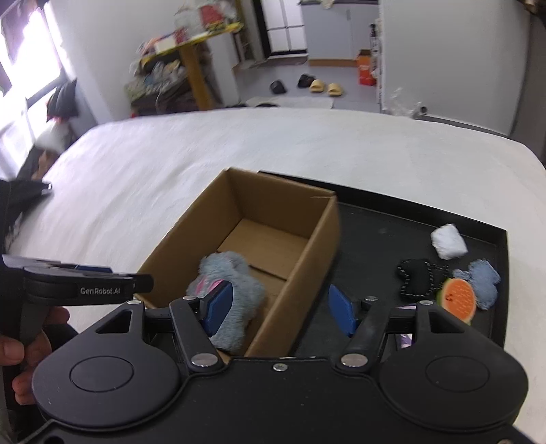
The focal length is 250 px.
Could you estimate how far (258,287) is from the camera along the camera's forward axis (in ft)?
0.828

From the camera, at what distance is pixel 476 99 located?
101.2 cm

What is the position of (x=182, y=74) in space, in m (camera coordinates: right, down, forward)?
(-0.606, -0.937, 1.287)

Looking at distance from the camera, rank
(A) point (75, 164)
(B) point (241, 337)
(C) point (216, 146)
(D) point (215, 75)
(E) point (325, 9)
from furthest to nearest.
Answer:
(E) point (325, 9), (D) point (215, 75), (A) point (75, 164), (C) point (216, 146), (B) point (241, 337)

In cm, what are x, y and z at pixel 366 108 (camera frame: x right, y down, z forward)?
(57.5, -78.4, 150.3)

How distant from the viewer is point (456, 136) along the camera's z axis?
0.470 metres

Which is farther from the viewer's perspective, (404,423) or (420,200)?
(420,200)

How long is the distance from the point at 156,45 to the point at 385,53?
1.155m

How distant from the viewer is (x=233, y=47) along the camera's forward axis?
237.7 cm

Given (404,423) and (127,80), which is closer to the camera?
(404,423)

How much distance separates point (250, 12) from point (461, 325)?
3380 millimetres

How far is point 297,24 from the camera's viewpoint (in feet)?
7.415

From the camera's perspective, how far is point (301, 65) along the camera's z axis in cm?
232.2

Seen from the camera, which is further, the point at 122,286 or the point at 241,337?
the point at 241,337

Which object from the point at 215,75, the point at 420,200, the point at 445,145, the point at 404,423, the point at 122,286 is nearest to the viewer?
the point at 404,423

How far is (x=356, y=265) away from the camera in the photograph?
315mm

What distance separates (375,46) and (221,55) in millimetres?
1055

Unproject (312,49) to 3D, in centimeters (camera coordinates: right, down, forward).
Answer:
(33.2, -180.3, 213.1)

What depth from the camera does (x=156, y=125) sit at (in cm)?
77.0

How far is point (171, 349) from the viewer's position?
0.241m

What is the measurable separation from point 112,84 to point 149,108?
1.169 feet

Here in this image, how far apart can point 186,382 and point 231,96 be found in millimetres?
1996

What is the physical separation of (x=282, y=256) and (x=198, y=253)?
0.354ft
